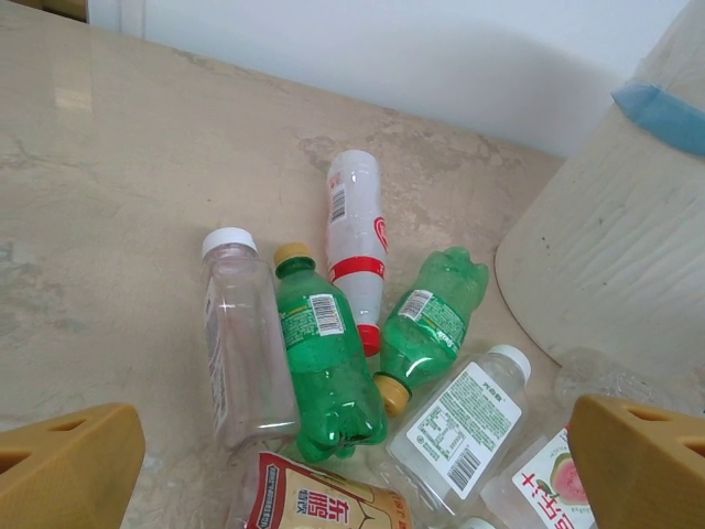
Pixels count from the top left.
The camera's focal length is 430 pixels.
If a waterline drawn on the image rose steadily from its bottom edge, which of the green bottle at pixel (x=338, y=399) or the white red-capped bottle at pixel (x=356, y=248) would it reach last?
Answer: the white red-capped bottle
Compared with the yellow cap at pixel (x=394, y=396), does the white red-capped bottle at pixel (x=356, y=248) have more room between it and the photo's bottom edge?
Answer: yes
